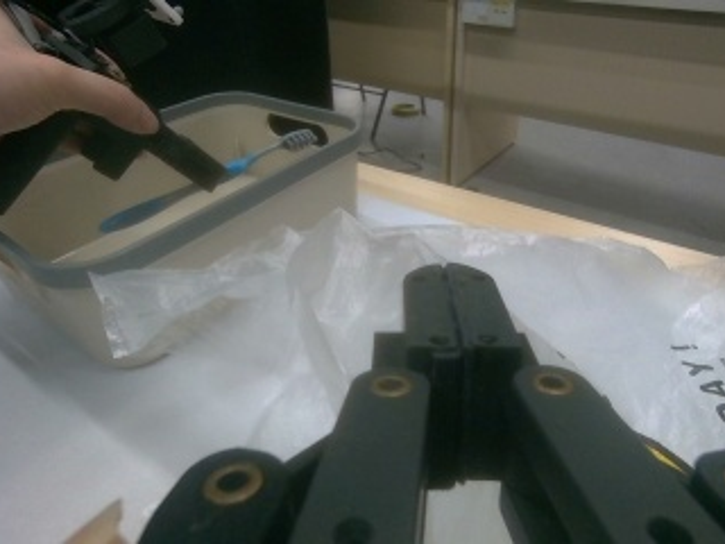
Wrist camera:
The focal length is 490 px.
(1) What's the length of the vector from pixel (581, 307) to the toothbrush located at (227, 171)?
A: 11 inches
B: 20 inches
Solution: A: 11 inches
(2) What's the distance between pixel (596, 336) and the bin located at (236, 223)?
A: 4 inches
B: 10 inches
C: 21 inches
Solution: B: 10 inches
(3) camera to pixel (596, 336) distance pls
A: 6 inches
B: 12 inches
Solution: B: 12 inches
(4) What's the z-distance of the bin located at (236, 223) from the camera?
A: 7 inches
B: 13 inches
Solution: B: 13 inches
(5) Estimate how far pixel (345, 141) lies from pixel (248, 227) in the physical scene.
A: 6 inches
B: 4 inches
Solution: B: 4 inches
(6) Find the difference in distance from the camera, the toothbrush located at (227, 171) versus pixel (581, 307).
A: 3 inches
B: 2 inches
Solution: A: 3 inches
